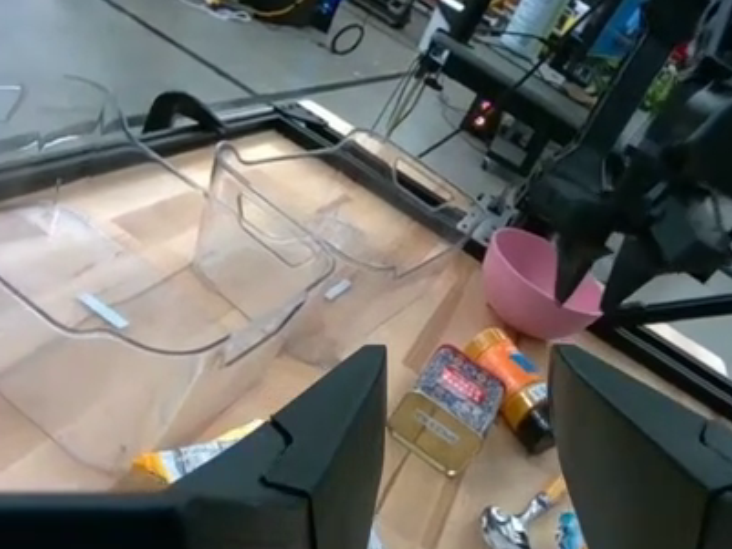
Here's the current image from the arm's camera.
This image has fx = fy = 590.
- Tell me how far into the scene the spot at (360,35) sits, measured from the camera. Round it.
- It's 5.20 m away.
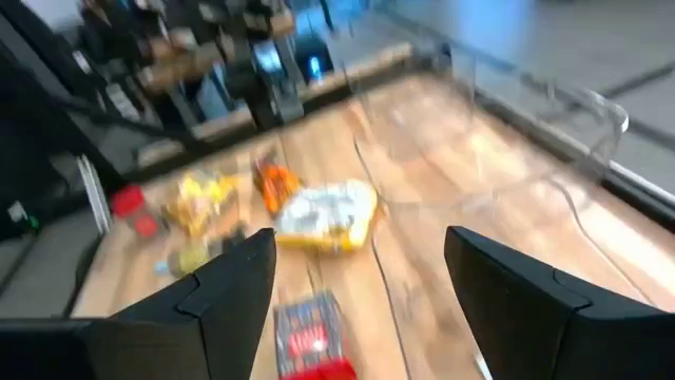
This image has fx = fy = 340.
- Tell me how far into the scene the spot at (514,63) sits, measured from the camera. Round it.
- It's 2.31 m away.
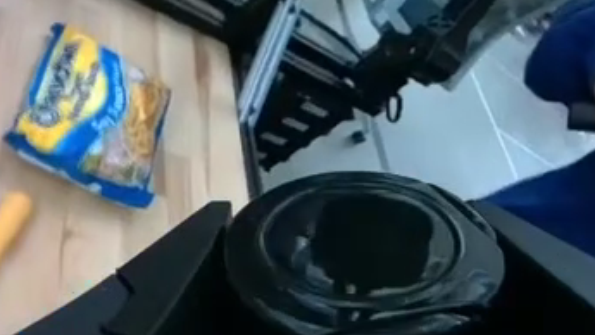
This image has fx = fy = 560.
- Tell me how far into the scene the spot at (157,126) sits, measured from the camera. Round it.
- It's 0.47 m away.
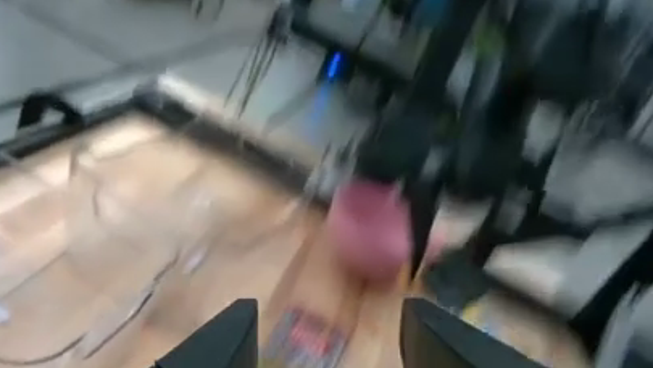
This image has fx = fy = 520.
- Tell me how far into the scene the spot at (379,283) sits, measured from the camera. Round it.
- It's 0.65 m away.
